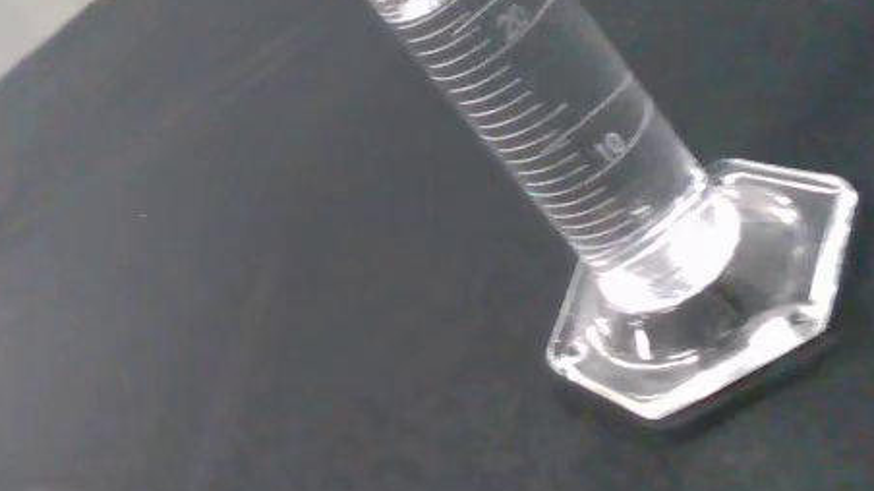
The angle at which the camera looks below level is 28°.
